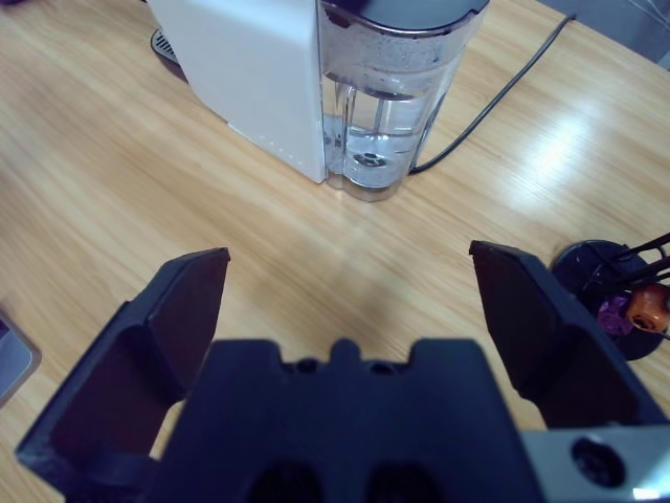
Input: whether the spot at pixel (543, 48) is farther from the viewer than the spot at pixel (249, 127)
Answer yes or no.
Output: yes
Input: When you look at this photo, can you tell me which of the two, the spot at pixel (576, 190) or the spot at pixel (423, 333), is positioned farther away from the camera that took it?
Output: the spot at pixel (576, 190)
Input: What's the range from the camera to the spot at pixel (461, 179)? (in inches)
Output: 12.6 inches
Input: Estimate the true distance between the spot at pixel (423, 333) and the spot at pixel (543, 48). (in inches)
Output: 15.5 inches
